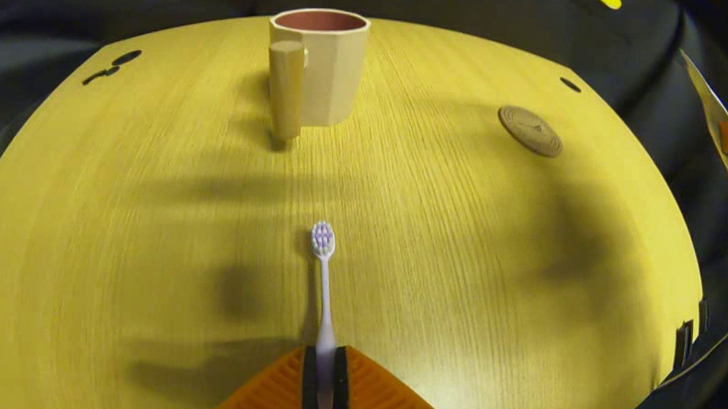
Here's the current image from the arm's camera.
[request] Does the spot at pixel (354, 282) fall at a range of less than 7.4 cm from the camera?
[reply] no
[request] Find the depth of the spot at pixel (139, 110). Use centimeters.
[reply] 22.2 cm.
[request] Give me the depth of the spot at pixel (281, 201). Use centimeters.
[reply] Estimated at 19.1 cm.
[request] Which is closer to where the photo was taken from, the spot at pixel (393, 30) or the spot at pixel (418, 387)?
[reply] Closer: the spot at pixel (418, 387)
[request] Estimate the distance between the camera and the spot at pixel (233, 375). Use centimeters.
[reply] Around 12.1 cm.
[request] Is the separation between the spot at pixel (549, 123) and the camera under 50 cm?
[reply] yes
